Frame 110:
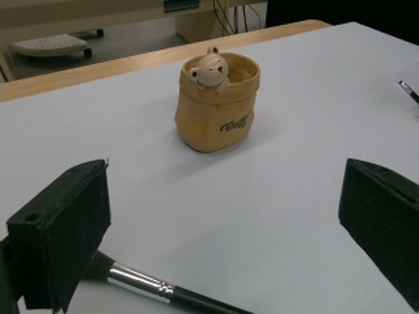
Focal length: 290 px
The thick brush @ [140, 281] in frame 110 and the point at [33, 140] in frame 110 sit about 20.8 cm from each other.
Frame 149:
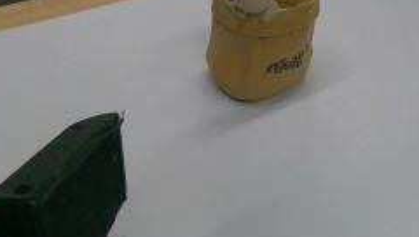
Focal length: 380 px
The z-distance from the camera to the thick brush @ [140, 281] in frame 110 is 19.2 cm.
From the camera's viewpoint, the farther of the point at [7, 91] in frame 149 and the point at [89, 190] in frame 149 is the point at [7, 91] in frame 149.
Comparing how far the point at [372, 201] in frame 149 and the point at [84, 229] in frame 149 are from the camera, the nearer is the point at [84, 229] in frame 149.
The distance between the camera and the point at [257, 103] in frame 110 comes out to 37.7 cm.
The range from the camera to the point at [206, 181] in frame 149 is 24.6 cm.
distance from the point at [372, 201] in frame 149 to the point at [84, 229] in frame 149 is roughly 20.0 cm
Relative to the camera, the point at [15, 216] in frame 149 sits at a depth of 6.5 cm.
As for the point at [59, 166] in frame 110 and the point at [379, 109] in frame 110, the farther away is the point at [379, 109] in frame 110.
